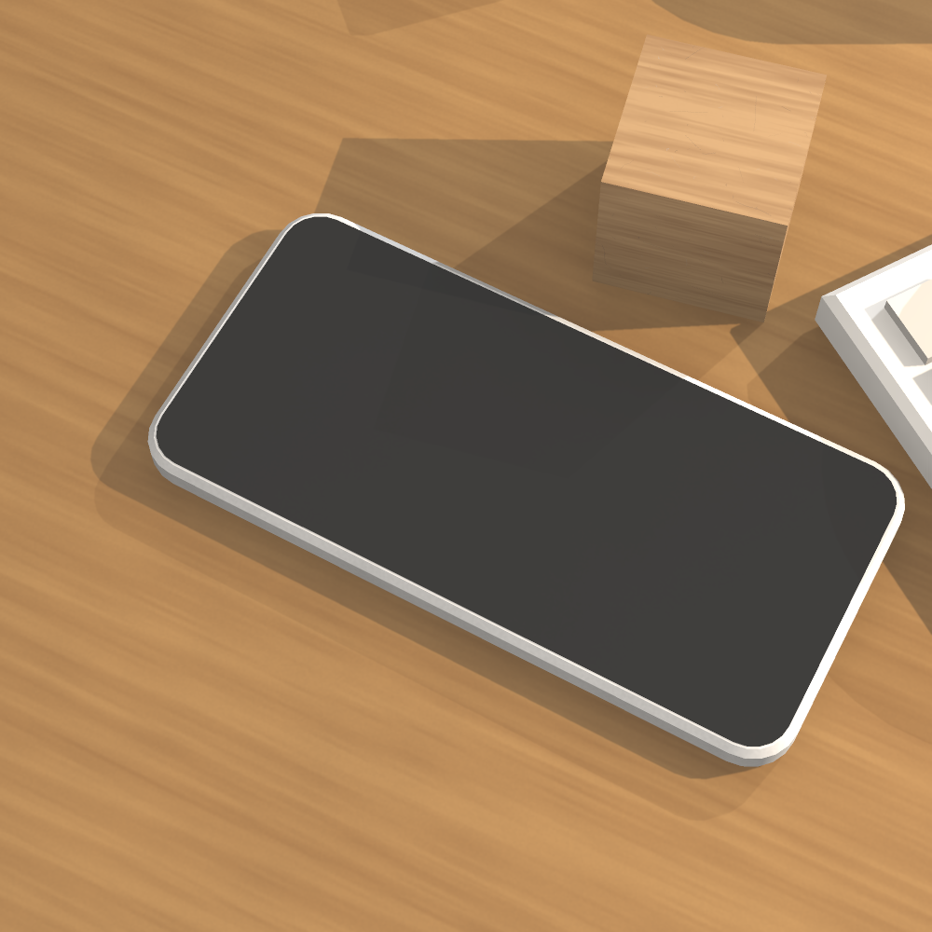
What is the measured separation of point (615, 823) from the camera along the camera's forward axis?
40.0 cm

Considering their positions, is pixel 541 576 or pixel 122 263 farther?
pixel 122 263

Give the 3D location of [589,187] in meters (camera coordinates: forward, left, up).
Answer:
(0.465, -0.028, 0.064)

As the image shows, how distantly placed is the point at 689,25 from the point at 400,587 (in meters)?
0.16

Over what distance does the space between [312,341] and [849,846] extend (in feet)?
0.51

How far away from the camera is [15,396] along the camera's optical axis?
443 millimetres

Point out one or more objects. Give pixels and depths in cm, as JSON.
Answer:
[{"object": "block", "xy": [705, 176], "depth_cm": 41.9}]

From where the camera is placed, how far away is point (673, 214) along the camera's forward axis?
0.42 metres

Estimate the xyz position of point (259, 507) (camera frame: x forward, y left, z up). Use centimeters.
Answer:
(42.2, 4.3, -0.9)

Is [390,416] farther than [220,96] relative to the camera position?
No

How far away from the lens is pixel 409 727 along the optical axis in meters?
0.41

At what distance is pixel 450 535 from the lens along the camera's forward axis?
418 millimetres

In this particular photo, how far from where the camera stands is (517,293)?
453 millimetres

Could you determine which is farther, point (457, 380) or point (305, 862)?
point (457, 380)

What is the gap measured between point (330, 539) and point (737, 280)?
10.5cm

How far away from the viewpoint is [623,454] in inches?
16.78

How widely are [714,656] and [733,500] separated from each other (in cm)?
3.5

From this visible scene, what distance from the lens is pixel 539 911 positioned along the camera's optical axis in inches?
15.43
